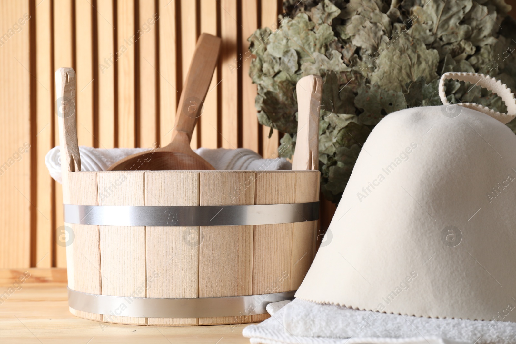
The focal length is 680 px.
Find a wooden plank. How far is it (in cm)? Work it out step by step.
Pixel: (173, 240)
Edges: (171, 171), (174, 324)
Size in the image = sqrt((174 - 171)^2 + (324 - 171)^2) = 153 px
True size: about 14.5 cm
Depth = focal length * true size / size in the image = 680 * 14.5 / 153 = 64.4 cm
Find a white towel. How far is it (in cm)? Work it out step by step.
Pixel: (208, 154)
Edges: (45, 158), (290, 164)
Size in the image = sqrt((290 - 45)^2 + (164 - 158)^2) = 245 px
True size: about 29.8 cm
Depth = focal length * true size / size in the image = 680 * 29.8 / 245 = 82.7 cm
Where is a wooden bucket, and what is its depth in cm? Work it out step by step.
Pixel: (184, 240)
Edges: (66, 238), (314, 242)
Size in the image = sqrt((314 - 66)^2 + (242 - 238)^2) = 248 px
True size: about 23.8 cm
Depth = focal length * true size / size in the image = 680 * 23.8 / 248 = 65.3 cm
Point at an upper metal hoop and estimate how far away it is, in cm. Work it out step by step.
Pixel: (191, 214)
Edges: (65, 216), (317, 214)
Size in the image = sqrt((317 - 65)^2 + (216 - 214)^2) = 252 px
True size: about 24.1 cm
Depth = focal length * true size / size in the image = 680 * 24.1 / 252 = 65.0 cm
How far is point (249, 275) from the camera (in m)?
0.663
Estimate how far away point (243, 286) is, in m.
0.662
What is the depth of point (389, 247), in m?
0.606
